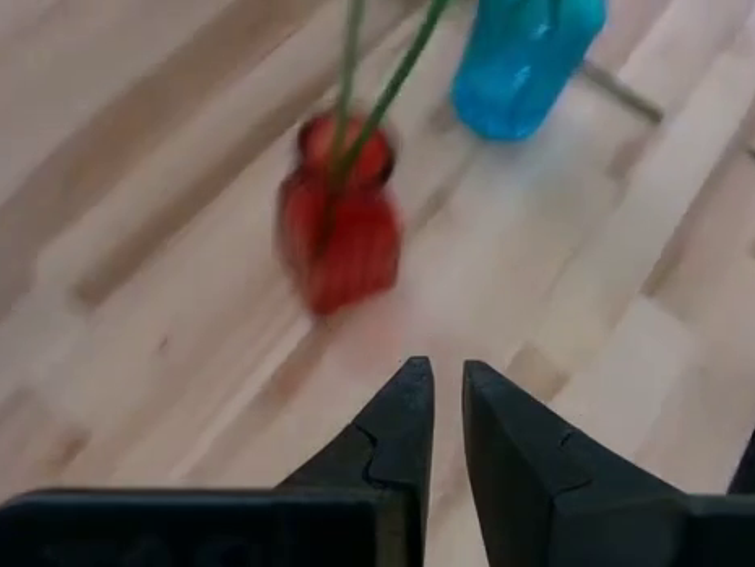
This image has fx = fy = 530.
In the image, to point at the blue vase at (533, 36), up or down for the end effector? up
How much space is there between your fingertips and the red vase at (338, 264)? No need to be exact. 13 centimeters
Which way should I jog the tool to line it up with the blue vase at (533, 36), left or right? right
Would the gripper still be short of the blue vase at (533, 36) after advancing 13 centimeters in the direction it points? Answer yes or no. yes
